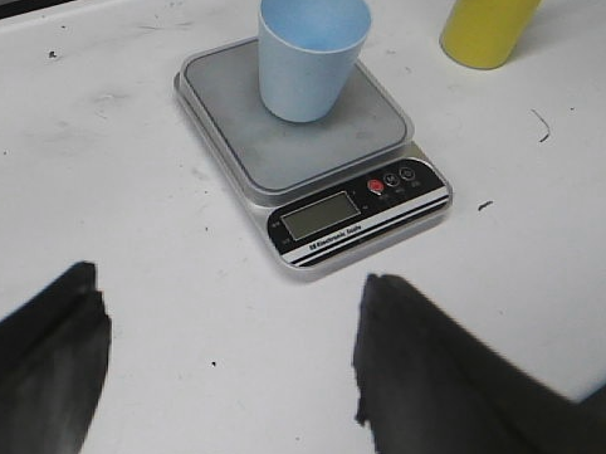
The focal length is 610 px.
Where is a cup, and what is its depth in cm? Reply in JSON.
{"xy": [313, 18], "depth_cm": 44.4}
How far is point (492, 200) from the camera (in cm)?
47.8
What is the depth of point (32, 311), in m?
0.095
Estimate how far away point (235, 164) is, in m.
0.431
